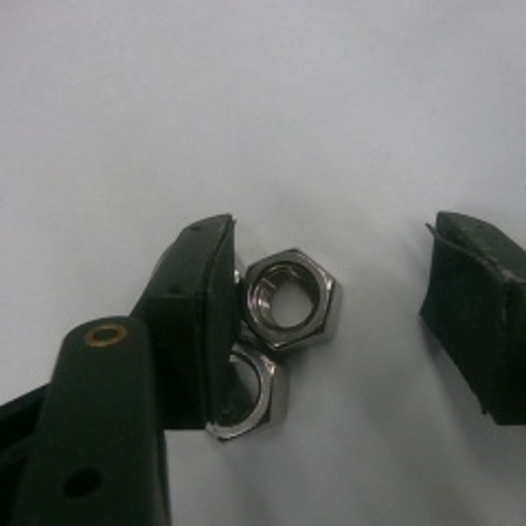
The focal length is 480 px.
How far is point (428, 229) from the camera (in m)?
0.107
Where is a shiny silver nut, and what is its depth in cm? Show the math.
Position in the image: (288, 268)
Edges: (243, 316), (339, 284)
Span in the image = √((339 − 243)² + (316 − 284)²) = 101 px
True span ≈ 2.1 cm
Depth = focal length × true span ÷ span in the image = 480 × 2.1 ÷ 101 = 10.0 cm
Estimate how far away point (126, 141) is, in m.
0.136
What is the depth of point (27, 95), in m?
0.152
